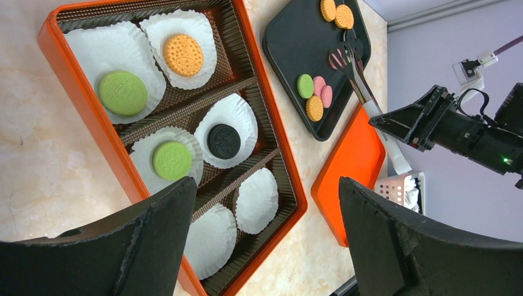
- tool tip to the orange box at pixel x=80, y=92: 17.0 cm
